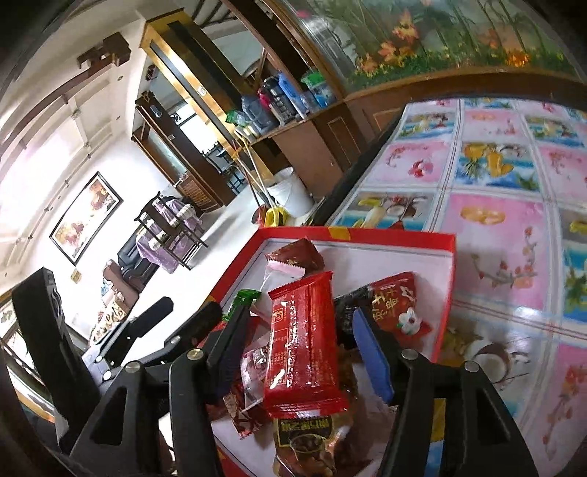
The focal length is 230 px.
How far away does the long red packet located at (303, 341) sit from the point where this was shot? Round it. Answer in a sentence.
The distance between the lens and the long red packet located at (303, 341) is 14 cm.
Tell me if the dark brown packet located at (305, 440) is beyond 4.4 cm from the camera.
Yes.
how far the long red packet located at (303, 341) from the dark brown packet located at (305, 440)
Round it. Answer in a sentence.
As the crow flies, the long red packet located at (303, 341) to the dark brown packet located at (305, 440) is 7 cm.
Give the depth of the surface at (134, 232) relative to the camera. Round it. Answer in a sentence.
The camera sees the surface at (134, 232) at a depth of 355 cm.
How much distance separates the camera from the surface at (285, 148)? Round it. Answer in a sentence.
Relative to the camera, the surface at (285, 148) sits at a depth of 157 cm.
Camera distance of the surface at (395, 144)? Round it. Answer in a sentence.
The surface at (395, 144) appears at a camera distance of 37 cm.
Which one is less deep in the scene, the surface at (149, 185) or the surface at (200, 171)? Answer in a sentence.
Of the surface at (200, 171) and the surface at (149, 185), the one nearer the lens is the surface at (200, 171).
